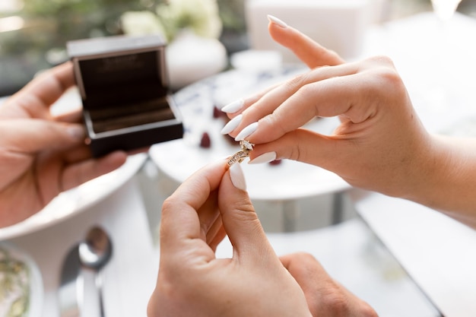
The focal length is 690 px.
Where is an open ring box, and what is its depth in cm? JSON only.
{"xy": [125, 92], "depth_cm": 46.3}
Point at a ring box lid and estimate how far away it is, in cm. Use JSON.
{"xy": [119, 69], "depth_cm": 45.7}
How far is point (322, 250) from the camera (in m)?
0.403
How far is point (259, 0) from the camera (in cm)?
60.2
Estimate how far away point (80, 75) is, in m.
0.448
